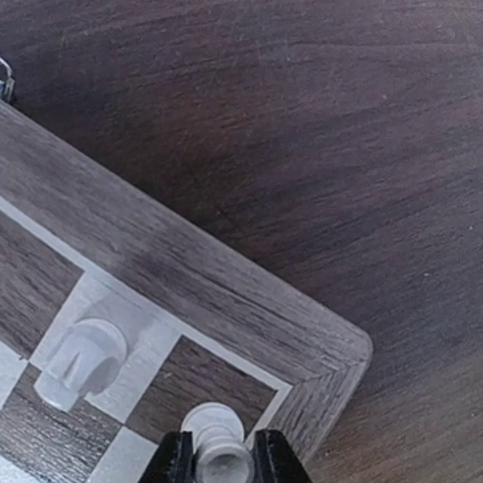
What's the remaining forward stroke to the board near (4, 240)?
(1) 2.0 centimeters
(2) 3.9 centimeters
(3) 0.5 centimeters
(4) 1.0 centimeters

2

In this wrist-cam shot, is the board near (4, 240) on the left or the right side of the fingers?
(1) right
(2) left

2

